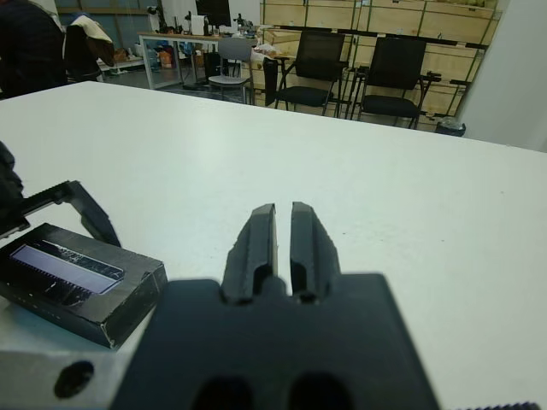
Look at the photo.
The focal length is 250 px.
closest between the surface at (86, 350) and the surface at (522, 282) - The surface at (86, 350).
the surface at (480, 20) depth value - 2.01 m.
distance from camera to the surface at (277, 91) - 2.31 m.
the surface at (361, 20) distance from lens - 2.29 m.
depth reading for the surface at (165, 70) - 3.89 m.
spatial distance the surface at (165, 70) to the surface at (234, 146) - 4.44 m.
the surface at (234, 146) distance to camera - 0.43 m.
straight-line distance the surface at (361, 20) to the surface at (277, 91) - 1.01 m.
